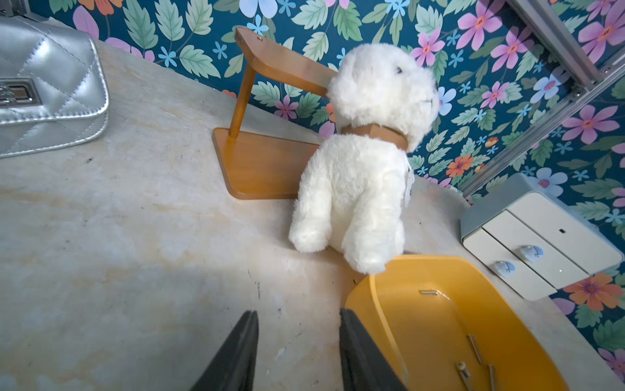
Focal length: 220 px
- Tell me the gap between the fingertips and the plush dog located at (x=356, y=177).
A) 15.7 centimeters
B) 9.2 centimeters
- A
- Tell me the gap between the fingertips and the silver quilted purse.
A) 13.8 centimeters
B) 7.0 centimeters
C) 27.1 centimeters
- C
